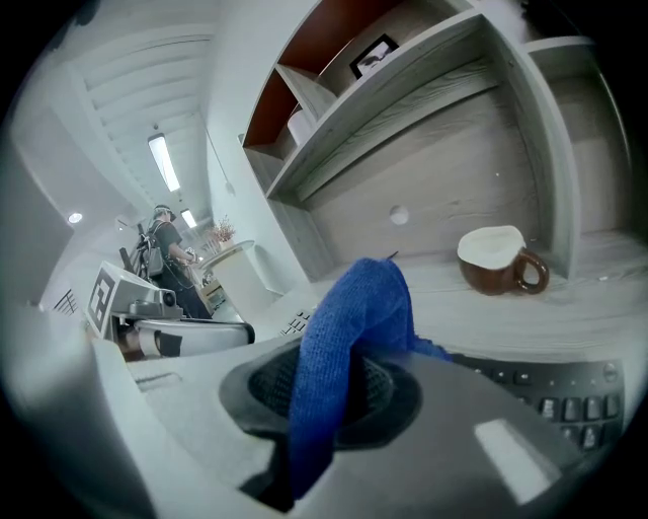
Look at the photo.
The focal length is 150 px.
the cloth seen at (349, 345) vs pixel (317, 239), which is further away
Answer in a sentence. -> Of the cloth seen at (349, 345) and pixel (317, 239), the more remote from the camera is pixel (317, 239).
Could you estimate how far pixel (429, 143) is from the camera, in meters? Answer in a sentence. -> Seen from the camera, pixel (429, 143) lies at a depth of 0.222 meters.
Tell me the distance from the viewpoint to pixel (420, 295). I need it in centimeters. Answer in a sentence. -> Pixel (420, 295) appears at a camera distance of 22.8 centimeters.
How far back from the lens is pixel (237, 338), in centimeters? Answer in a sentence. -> Pixel (237, 338) sits 10.8 centimeters from the camera.
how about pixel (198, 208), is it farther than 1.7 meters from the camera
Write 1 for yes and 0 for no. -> 1
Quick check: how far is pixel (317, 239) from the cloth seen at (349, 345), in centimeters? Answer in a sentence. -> A straight line from pixel (317, 239) to the cloth seen at (349, 345) would be 51.8 centimeters long.
